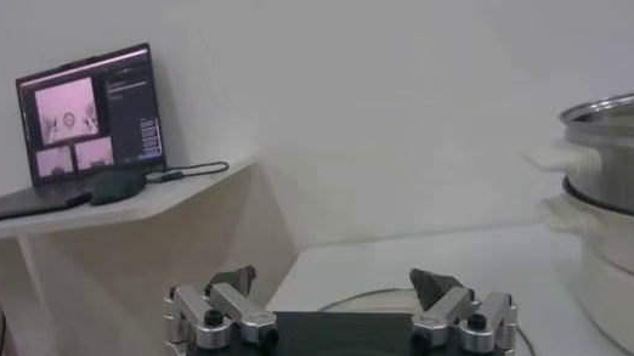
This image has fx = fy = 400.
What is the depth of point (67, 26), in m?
0.85
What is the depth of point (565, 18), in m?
0.63
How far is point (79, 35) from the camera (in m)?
0.85
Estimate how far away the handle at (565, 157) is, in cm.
35.0
